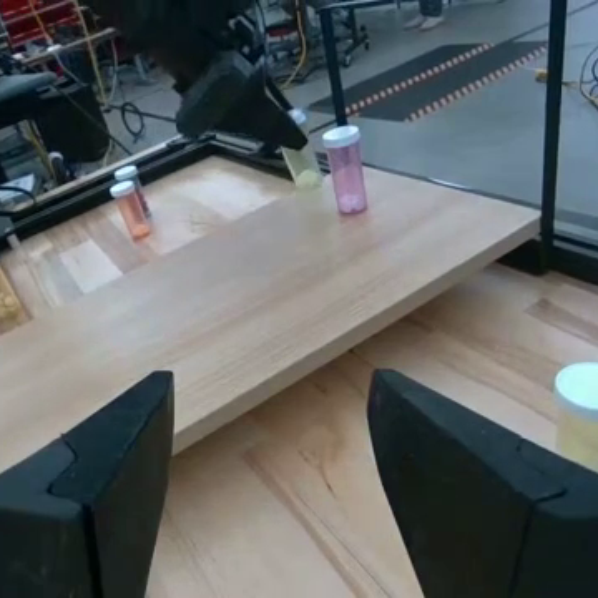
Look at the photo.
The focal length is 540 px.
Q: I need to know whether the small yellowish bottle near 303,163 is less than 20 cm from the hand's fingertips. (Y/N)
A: N.
